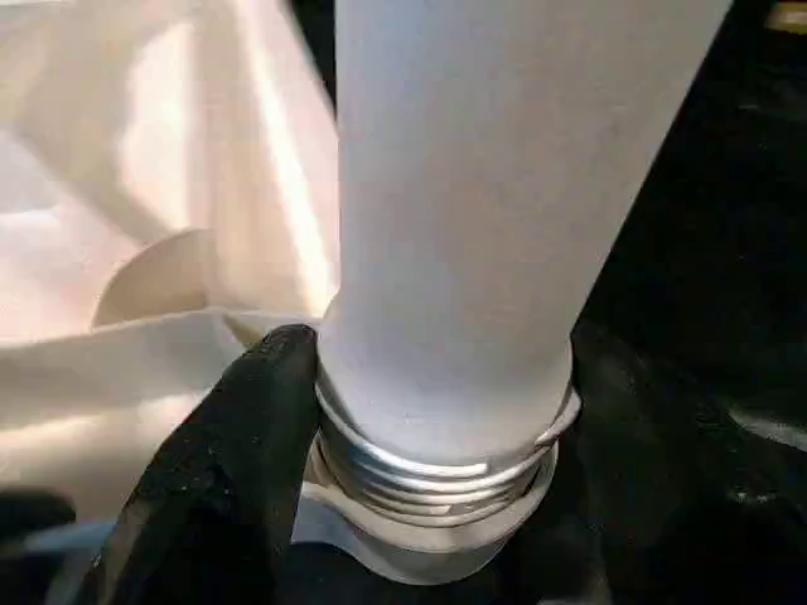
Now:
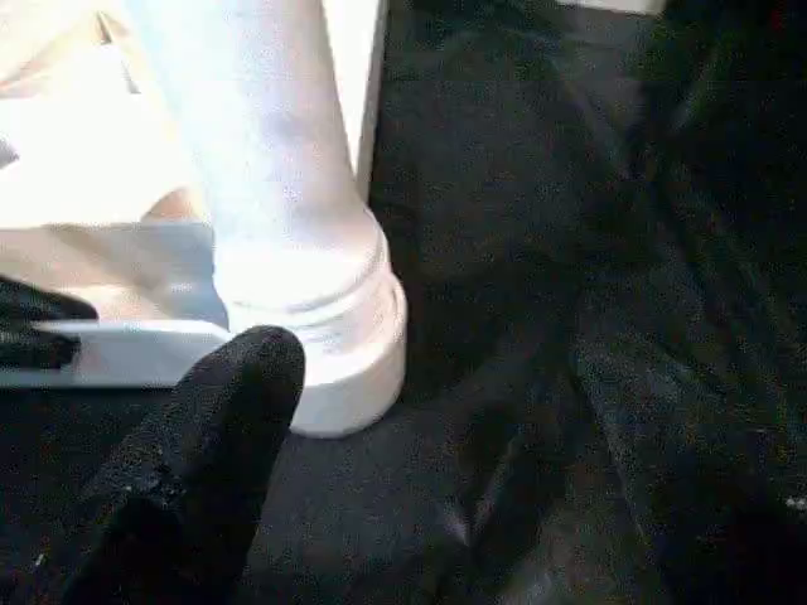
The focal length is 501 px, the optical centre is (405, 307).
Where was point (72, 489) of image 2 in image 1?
out of view
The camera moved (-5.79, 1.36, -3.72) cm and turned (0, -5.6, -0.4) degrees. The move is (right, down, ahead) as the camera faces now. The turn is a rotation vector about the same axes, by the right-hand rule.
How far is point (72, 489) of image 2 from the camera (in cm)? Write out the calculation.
Same point in image 1: out of view, so can't triangulate
Depth ~ 17.1 cm
